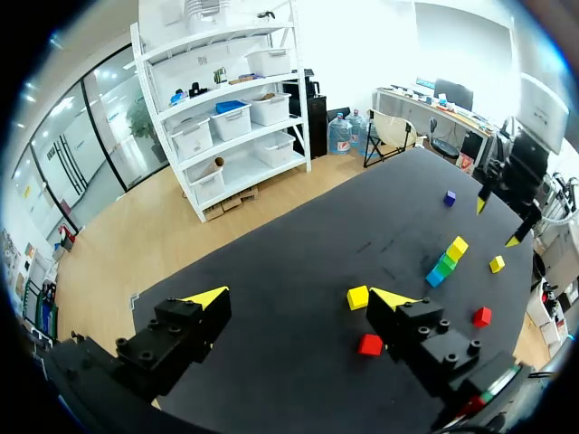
Question: Camera distance of the spot at pixel <356, 345>? Tell me briefly.
Answer: The depth is 0.247 m.

Question: How far off is the spot at pixel <407, 212> from whoever took this picture? Tell me briefly.
Answer: The spot at pixel <407, 212> sits about 0.432 m away.

Question: Estimate the true distance between the spot at pixel <303, 127> and the spot at pixel <356, 345>. Tell me briefly.
Answer: I'd say 1.630 m.

Question: Is it the spot at pixel <202, 292> or the spot at pixel <288, 180> that's farther from the camera? Tell me briefly.
Answer: It would be the spot at pixel <288, 180>.

Question: Is the spot at pixel <394, 280> nearer than 0.2 m to the camera or not? Answer yes or no.
Answer: No.

Question: What's the depth to the spot at pixel <229, 268>? Tell me briefly.
Answer: Looks like 0.364 m.

Question: How much distance separates the camera from the spot at pixel <303, 127>? Tell me briefly.
Answer: Around 1.524 m.

Question: Kindly provide the distance between the spot at pixel <202, 292> and the spot at pixel <394, 280>. Tell me briefly.
Answer: About 0.375 m, straight-line.

